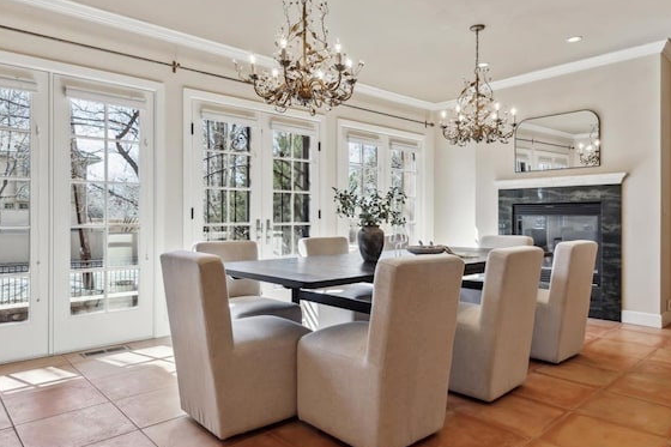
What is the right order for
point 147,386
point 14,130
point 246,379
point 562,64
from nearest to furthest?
point 246,379 < point 147,386 < point 14,130 < point 562,64

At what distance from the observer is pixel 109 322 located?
12.8 ft

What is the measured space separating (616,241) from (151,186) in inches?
178

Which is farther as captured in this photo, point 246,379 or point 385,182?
point 385,182

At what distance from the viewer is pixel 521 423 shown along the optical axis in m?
2.37

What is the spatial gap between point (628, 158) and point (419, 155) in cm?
262

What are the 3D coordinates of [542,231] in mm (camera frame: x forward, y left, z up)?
(5370, -2375, -96)

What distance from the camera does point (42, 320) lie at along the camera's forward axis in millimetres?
3573

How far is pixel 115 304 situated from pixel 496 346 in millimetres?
3047

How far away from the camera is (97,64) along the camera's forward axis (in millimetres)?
3814

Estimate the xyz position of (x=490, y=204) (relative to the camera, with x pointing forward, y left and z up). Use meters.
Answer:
(5.85, -1.94, 0.24)

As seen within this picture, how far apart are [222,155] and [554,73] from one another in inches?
147

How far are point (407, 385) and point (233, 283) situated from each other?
201 cm

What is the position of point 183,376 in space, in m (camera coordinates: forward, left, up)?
(2.40, 0.77, -0.78)

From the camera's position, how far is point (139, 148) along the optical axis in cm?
405

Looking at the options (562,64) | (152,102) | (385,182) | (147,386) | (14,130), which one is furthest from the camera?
(385,182)

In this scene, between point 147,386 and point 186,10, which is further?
point 186,10

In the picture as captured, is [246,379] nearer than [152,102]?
Yes

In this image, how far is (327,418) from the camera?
2.18 metres

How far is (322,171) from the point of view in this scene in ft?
17.6

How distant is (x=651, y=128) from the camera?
4.51 meters

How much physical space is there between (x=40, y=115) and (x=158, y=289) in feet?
5.43

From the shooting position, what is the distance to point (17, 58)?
3428 mm
